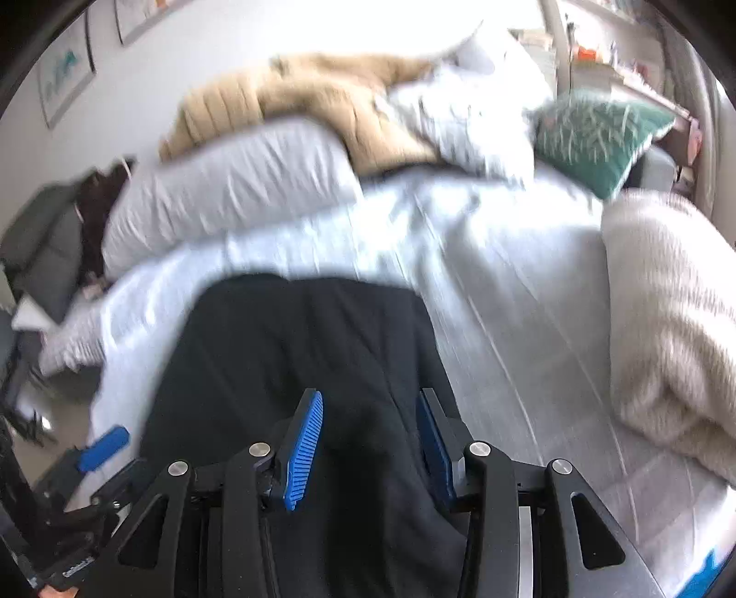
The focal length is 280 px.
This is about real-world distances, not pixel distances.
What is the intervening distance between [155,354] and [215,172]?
0.370m

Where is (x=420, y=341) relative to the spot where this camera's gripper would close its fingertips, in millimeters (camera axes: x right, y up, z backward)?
(38, 21, -88)

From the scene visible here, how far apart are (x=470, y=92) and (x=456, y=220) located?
380mm

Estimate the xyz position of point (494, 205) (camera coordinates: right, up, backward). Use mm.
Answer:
(187, 173, -372)

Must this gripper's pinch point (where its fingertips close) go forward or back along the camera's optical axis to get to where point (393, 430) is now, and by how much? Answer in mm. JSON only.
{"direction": "forward", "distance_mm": 31}

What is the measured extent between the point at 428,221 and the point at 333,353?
29.3 centimetres

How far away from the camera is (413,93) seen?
0.423m

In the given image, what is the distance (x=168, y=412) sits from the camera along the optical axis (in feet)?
0.608

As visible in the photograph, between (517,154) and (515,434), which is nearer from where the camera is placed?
(515,434)

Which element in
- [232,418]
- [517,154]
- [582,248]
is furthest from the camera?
[517,154]

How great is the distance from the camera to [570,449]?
0.160 m

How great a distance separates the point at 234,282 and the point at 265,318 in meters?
0.080

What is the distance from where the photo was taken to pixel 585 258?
240 millimetres

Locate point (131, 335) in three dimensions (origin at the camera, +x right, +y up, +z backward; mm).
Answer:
(-495, -30, -433)

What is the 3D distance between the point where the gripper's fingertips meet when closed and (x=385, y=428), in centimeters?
4.3

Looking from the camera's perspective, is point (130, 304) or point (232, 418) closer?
point (232, 418)

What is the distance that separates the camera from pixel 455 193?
1.394ft

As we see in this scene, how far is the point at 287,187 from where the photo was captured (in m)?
0.451

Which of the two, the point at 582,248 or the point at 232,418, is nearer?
the point at 232,418

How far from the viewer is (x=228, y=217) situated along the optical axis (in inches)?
19.20

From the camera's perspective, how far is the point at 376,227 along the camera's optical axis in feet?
1.453

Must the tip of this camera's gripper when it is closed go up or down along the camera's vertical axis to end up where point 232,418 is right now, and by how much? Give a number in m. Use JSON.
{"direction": "down", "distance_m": 0.032}

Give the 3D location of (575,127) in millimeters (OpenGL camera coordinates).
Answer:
(411, 386, -349)

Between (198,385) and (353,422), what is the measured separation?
13.5 cm

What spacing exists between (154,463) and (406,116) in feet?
2.004

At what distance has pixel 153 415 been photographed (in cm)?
18.7

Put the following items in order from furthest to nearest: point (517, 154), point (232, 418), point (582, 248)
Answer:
1. point (517, 154)
2. point (582, 248)
3. point (232, 418)
